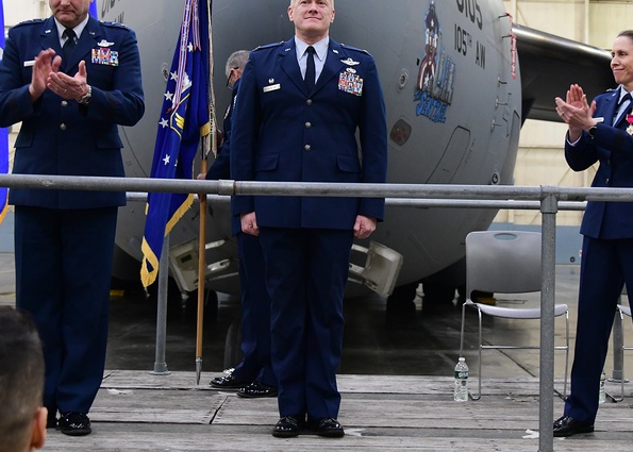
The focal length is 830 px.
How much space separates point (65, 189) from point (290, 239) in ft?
2.97

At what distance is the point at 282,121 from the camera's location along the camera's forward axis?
134 inches

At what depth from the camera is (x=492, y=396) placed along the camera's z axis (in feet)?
13.5

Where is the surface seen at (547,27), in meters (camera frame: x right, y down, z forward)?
(6.04, -5.21, 21.66)

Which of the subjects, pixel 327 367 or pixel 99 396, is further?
pixel 99 396

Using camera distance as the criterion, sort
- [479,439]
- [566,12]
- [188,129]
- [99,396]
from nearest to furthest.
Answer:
[479,439] < [99,396] < [188,129] < [566,12]

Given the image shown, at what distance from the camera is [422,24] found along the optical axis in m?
4.91

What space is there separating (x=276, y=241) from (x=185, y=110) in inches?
58.3

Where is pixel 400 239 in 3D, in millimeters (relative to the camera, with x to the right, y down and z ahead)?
(600, 95, 6004)

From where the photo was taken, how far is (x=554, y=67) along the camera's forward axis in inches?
390

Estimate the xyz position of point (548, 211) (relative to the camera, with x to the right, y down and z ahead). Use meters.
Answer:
(0.77, -0.05, 2.81)

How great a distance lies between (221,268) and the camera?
535 cm

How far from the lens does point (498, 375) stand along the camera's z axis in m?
5.94

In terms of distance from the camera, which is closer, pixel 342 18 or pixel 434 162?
pixel 342 18

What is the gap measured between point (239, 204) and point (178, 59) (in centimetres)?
143

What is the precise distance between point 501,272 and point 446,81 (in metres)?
1.27

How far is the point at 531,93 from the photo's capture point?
1056 centimetres

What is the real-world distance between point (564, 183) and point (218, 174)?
60.8 ft

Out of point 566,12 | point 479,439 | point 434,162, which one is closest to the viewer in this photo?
point 479,439

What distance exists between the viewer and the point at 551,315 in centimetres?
287

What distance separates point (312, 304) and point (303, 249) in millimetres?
223

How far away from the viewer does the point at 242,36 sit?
14.9ft
